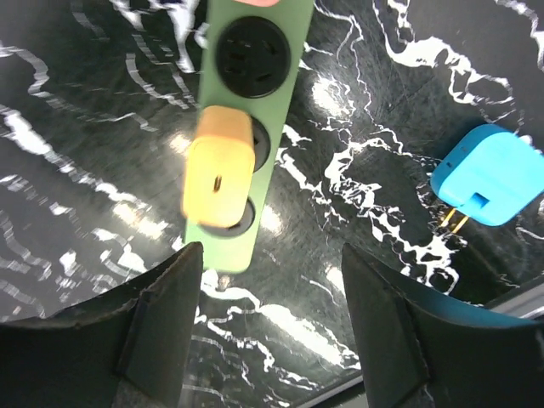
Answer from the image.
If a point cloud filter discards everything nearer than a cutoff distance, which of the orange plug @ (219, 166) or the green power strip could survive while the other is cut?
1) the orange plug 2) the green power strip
2) the green power strip
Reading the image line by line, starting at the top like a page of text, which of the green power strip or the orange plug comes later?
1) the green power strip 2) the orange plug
1) the green power strip
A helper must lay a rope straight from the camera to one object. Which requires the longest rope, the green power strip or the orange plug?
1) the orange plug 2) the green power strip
2) the green power strip
